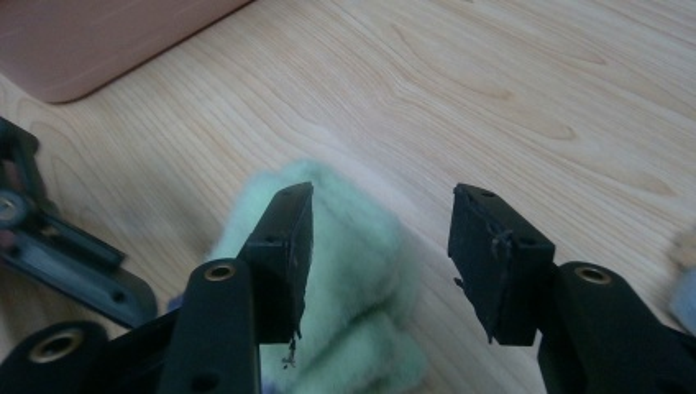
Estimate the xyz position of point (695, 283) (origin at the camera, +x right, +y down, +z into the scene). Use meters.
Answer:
(0.138, 0.034, 0.141)

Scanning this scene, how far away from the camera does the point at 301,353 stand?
9.9 cm

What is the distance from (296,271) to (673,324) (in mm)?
160

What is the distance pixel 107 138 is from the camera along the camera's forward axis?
0.722 ft

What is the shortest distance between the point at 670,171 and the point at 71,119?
1.144 feet

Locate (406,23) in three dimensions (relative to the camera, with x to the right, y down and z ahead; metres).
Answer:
(0.041, -0.122, 0.250)

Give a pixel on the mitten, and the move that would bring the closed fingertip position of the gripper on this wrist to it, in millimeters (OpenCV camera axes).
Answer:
[353, 271], offset (-7, 15, -9)

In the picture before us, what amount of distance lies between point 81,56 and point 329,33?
0.158m

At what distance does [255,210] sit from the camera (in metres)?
0.120

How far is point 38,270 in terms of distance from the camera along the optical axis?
0.096 m

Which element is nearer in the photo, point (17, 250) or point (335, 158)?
point (17, 250)

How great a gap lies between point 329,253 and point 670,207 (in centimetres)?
17.2

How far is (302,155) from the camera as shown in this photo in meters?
0.202

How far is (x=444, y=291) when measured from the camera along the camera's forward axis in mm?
159

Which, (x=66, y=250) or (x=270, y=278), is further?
(x=66, y=250)

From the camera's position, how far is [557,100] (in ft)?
0.677

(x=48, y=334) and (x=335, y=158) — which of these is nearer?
(x=48, y=334)

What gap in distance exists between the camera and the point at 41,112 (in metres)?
0.236
